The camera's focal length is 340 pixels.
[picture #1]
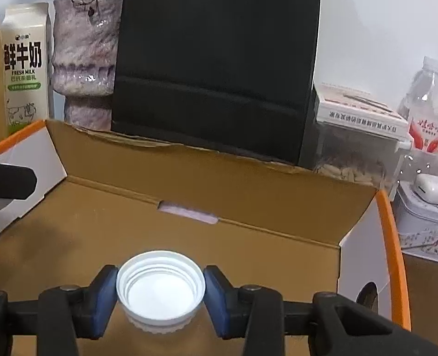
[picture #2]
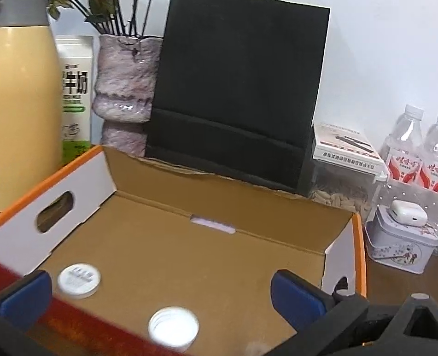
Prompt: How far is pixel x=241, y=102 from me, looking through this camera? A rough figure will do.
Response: approx. 0.50m

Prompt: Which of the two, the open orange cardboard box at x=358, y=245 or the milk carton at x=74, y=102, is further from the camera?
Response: the milk carton

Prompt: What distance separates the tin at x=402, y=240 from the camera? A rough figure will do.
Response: approx. 0.45m

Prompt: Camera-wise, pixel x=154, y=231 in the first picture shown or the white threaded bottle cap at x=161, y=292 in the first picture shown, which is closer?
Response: the white threaded bottle cap at x=161, y=292 in the first picture shown

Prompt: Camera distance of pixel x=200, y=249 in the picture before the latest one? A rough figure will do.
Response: approx. 0.28m

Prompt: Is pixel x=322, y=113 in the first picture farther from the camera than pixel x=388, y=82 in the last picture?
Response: no

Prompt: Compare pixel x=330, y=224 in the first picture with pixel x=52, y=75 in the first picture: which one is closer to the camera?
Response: pixel x=330, y=224 in the first picture

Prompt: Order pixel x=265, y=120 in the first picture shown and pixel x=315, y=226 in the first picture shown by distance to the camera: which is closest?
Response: pixel x=315, y=226 in the first picture shown

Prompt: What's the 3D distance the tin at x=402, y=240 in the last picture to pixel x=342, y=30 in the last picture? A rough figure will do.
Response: approx. 0.34m

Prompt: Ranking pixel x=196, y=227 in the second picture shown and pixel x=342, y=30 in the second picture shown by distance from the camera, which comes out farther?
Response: pixel x=342, y=30 in the second picture shown

